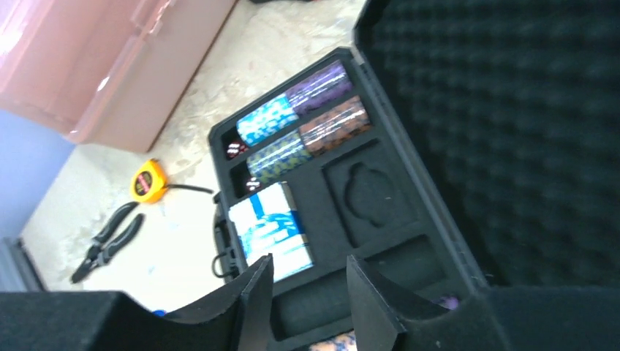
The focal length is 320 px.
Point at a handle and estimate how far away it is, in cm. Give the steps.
Location: (126, 208)
Endpoints: (95, 245), (131, 201)
Span in pixels = sqrt((131 - 95)^2 + (245 - 201)^2) = 57 px
Real span ≈ 9.5 cm
Depth = focal length * real span / span in pixels = 320 * 9.5 / 57 = 53.3 cm
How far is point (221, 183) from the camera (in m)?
0.38
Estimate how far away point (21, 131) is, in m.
0.57
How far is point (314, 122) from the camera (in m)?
0.33
